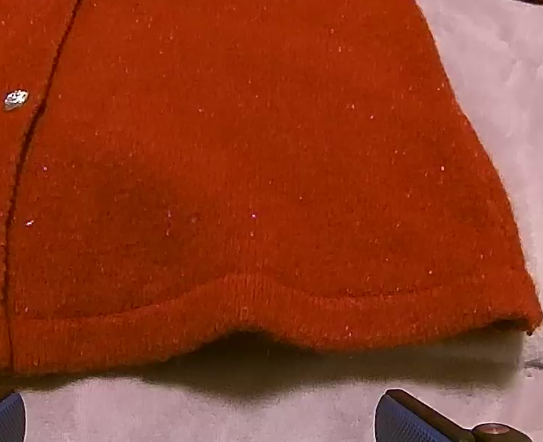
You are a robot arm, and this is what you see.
The spot at pixel (432, 295) lies at roughly 8.8 inches from the camera.
The range from the camera to the spot at pixel (129, 216) is 9.6 inches.
The camera is separated from the spot at pixel (72, 191) by 9.9 inches.
The spot at pixel (233, 372) appears at a camera distance of 9.1 inches.
The z-distance from the camera to the spot at pixel (172, 167) is 9.9 inches.
